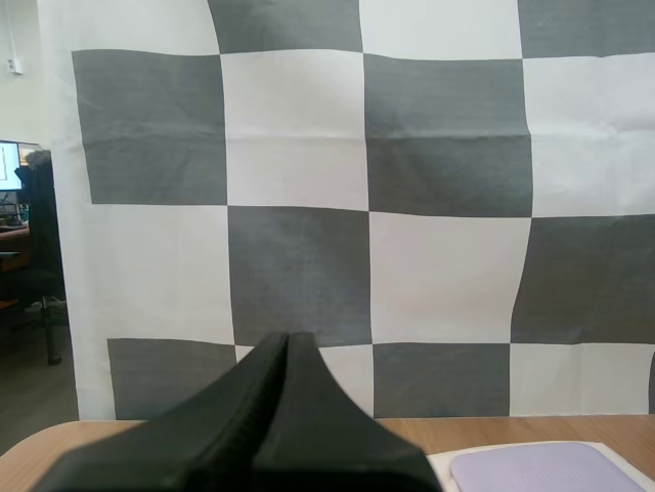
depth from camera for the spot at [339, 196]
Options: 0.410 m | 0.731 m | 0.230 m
0.410 m
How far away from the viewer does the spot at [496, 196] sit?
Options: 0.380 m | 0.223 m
0.380 m
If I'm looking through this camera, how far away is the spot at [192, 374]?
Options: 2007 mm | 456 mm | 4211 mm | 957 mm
456 mm
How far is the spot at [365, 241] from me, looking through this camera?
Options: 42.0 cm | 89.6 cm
42.0 cm
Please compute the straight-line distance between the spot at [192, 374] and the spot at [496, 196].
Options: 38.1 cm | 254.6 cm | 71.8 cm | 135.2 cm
38.1 cm
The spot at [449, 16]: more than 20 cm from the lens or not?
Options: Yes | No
Yes
